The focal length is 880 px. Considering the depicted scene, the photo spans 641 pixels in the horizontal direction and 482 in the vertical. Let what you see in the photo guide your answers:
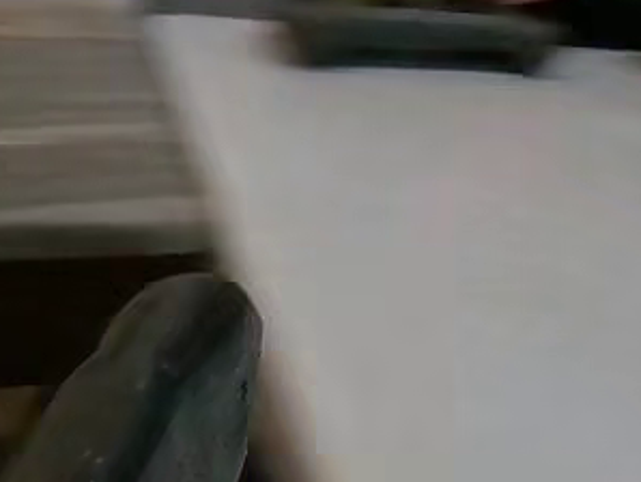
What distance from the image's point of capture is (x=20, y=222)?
0.334m

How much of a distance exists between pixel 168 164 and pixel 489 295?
15.4 centimetres

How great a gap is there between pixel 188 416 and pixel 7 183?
0.303 meters

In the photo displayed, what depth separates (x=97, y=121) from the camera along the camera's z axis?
1.403ft

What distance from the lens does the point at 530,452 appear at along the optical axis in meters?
0.236

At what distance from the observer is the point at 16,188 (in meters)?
0.355

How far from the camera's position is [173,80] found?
50.2 centimetres

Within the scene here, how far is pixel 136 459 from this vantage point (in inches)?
2.60

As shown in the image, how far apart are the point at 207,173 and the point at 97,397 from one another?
0.324m

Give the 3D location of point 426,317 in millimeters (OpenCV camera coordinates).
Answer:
(37, 26, 298)

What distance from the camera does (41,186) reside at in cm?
35.9

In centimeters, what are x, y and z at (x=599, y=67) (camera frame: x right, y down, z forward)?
(23.4, -14.6, 71.9)

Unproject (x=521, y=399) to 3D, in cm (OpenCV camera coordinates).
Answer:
(6.1, 4.8, 25.9)

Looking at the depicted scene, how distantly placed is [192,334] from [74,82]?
0.410 m

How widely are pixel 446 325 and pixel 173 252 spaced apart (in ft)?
0.383

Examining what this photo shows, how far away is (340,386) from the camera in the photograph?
0.256m

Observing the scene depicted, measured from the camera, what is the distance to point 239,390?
9.5cm
